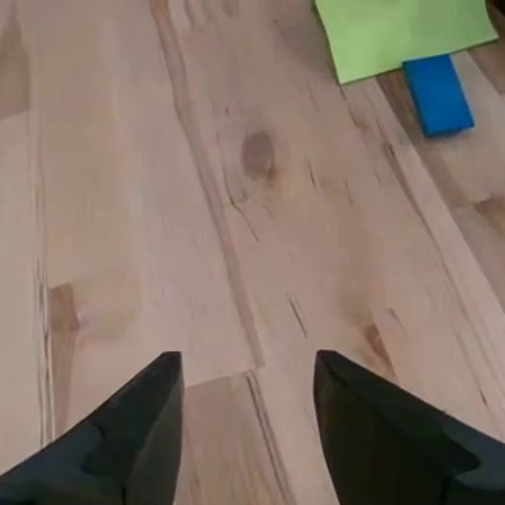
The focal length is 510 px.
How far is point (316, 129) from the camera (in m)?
0.241
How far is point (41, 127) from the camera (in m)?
0.288
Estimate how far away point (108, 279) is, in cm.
22.9
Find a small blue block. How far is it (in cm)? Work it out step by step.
Position in the image: (433, 79)
Opposite edges: (414, 102), (462, 88)
Span in the image = √((462 - 414)² + (102 - 88)²) = 50 px
True span ≈ 2.2 cm
Depth = focal length · true span / span in the image = 510 · 2.2 / 50 = 22.4 cm
